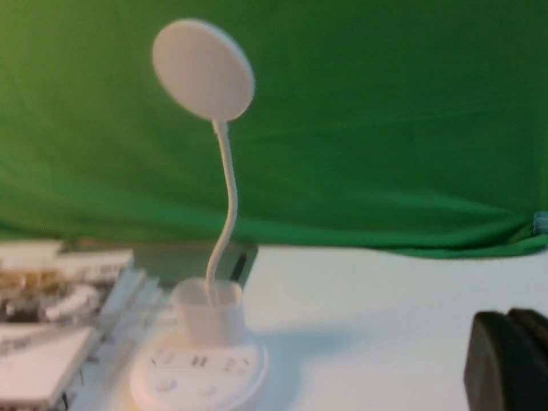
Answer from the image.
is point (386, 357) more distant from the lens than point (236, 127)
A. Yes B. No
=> B
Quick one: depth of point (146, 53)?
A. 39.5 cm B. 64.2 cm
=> B
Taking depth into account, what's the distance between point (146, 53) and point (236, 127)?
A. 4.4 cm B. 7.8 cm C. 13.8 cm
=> C
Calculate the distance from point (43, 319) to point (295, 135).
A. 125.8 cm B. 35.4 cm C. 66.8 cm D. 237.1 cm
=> B
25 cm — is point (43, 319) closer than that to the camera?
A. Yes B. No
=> B
